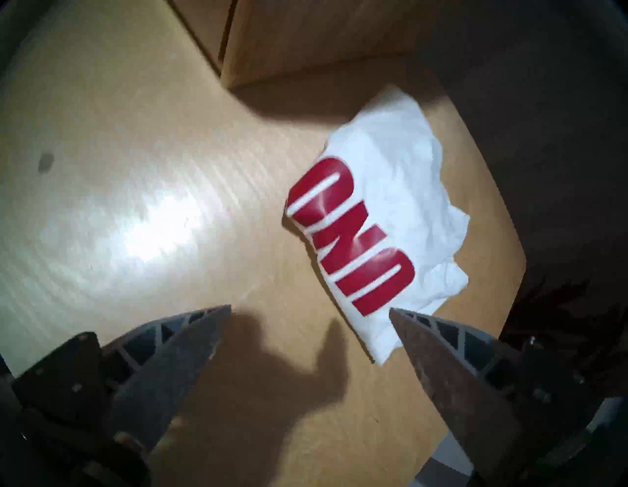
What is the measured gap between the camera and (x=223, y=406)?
6.40 inches

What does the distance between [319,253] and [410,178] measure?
112mm

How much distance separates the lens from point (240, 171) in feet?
0.633

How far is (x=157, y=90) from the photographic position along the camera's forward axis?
0.170 meters

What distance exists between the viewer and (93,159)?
14.7cm

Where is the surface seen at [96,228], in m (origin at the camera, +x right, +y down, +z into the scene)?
(-0.148, -0.009, 0.144)

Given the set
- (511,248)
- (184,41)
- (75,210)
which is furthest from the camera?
(511,248)

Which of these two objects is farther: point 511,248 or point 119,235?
point 511,248

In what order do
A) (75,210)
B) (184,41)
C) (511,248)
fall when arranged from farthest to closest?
1. (511,248)
2. (184,41)
3. (75,210)

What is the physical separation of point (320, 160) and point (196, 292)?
0.143 metres

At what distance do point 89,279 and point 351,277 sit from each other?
0.193 metres

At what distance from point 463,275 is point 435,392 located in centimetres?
24.4

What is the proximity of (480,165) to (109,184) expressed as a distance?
1.578 ft

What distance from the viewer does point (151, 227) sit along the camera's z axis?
0.526 feet

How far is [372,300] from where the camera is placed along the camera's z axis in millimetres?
199

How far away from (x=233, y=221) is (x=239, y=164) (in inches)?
1.92

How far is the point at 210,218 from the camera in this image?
17.9 centimetres

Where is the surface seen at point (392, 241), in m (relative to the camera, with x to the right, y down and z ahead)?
(0.070, 0.000, 0.203)

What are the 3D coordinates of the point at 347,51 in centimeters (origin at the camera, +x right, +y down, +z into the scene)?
(4.0, -20.8, 23.6)

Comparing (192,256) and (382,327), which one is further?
(382,327)

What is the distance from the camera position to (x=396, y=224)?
20.6cm

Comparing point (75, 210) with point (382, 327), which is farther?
point (382, 327)

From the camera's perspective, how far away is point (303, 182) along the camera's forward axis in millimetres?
193
